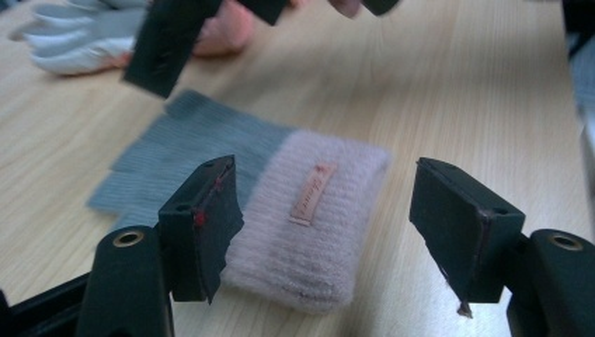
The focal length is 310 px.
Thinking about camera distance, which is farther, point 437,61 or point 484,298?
point 437,61

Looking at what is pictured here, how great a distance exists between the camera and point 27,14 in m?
0.369

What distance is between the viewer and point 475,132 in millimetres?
185

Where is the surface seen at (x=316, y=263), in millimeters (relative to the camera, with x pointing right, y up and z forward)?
(8, -41, 132)

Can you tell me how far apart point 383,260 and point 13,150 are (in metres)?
0.268

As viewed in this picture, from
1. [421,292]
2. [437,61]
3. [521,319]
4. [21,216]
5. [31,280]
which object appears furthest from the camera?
[437,61]

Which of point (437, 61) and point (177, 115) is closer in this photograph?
point (177, 115)

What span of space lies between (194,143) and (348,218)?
0.108 m

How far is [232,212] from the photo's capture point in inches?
3.78

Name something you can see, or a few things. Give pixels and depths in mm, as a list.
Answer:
- knit glove (309, 216): 144 mm

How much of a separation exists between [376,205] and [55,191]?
201mm

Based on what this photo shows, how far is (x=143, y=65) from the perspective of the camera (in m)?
0.145

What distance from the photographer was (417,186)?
0.101 m

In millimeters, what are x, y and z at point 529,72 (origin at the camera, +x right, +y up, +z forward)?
(162, 67, 211)

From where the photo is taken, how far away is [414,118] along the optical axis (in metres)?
0.197

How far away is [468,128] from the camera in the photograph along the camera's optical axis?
187mm

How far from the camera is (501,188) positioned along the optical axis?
0.527 feet

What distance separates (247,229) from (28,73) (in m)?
0.296
